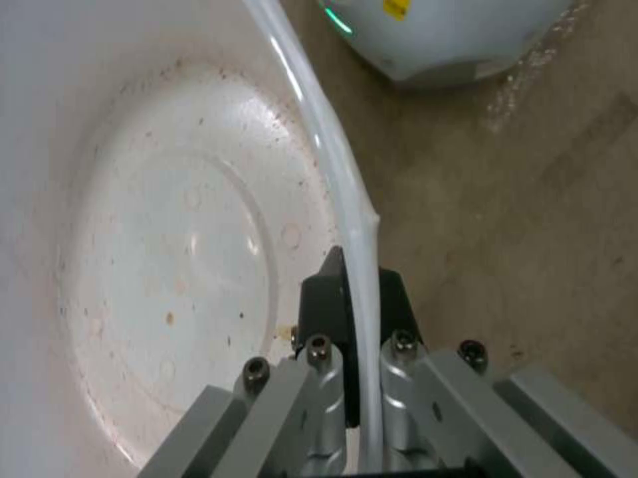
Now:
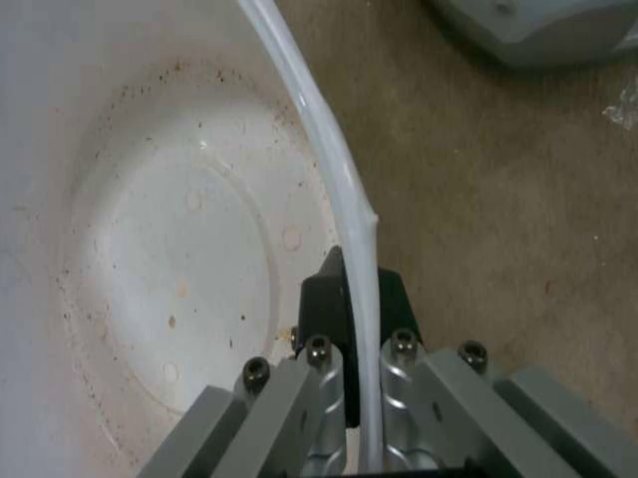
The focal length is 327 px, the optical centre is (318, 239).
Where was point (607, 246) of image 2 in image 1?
[488, 221]
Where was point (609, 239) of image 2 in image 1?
[489, 216]
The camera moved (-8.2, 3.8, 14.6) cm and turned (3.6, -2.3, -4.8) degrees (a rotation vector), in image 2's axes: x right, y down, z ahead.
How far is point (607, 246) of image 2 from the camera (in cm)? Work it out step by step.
Match in image 1: (488, 221)
Lens distortion: small
Corrected for the turn = (488, 221) rotated by (-3.6, 2.3, 4.8) degrees = (505, 257)
Parallax in x = 505 - 607 = -102 px
Pixels from centre = 505 - 318 = 187 px
Depth = (focal length · move right - pixels from centre · move ahead) / parallax = (327 · (-8.2) - 187 · 14.6) / (-102) = (-2681.4 - 2730.2) / (-102) = -5411.6 / (-102) = 53.1 cm
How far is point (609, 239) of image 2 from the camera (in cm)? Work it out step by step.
Match in image 1: (489, 216)
Lens distortion: small
Corrected for the turn = (489, 216) rotated by (-3.6, 2.3, 4.8) degrees = (506, 252)
Parallax in x = 506 - 609 = -103 px
Pixels from centre = 506 - 318 = 188 px
Depth = (focal length · move right - pixels from centre · move ahead) / parallax = (327 · (-8.2) - 188 · 14.6) / (-103) = (-2681.4 - 2744.8) / (-103) = -5426.2 / (-103) = 52.7 cm
